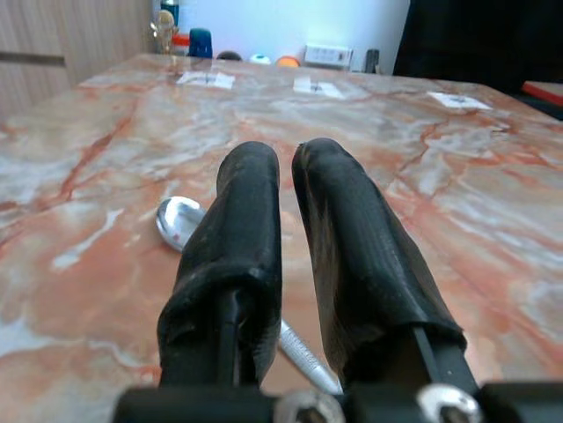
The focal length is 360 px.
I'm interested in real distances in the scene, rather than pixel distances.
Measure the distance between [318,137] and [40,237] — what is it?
338 millimetres

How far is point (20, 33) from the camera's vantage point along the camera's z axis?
740mm

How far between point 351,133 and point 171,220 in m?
0.325

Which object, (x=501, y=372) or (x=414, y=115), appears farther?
(x=414, y=115)

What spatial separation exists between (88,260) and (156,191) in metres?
0.098

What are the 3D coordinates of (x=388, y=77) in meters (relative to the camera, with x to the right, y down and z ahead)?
(0.272, -0.317, 0.864)

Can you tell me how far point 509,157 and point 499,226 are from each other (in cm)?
21.2

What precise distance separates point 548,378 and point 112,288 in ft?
0.857

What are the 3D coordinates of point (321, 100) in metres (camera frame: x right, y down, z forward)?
(0.078, -0.188, 0.632)

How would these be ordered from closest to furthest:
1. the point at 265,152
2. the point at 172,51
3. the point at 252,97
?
the point at 265,152 → the point at 252,97 → the point at 172,51

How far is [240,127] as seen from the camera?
0.480 metres

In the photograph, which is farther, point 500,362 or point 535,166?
point 535,166

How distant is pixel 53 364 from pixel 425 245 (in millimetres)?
266

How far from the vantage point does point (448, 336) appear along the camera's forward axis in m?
0.068

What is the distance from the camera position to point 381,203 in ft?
0.243

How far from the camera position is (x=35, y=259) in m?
0.238

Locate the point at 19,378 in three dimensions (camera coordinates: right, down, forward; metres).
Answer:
(-0.124, 0.083, 0.170)

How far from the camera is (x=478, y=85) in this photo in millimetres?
884

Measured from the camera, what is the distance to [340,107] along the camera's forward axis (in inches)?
23.85

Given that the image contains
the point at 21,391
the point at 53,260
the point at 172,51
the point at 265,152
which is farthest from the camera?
the point at 172,51

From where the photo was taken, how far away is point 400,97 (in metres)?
0.714

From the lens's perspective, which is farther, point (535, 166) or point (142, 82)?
point (142, 82)

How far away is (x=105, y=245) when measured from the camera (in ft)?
0.839
